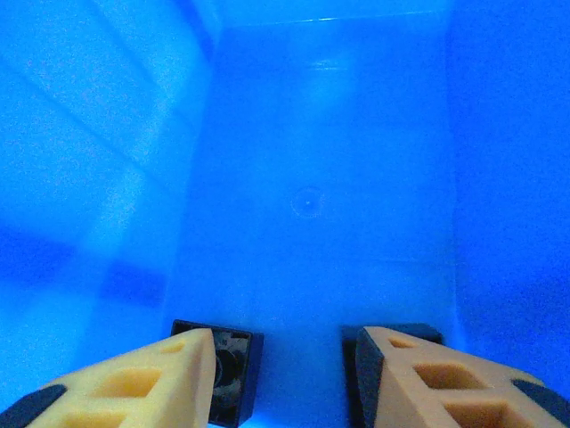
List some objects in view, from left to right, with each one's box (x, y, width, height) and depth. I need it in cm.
blue plastic bin: [0, 0, 570, 427]; 16.7 cm
black plastic box: [171, 320, 93, 108]; 12.8 cm

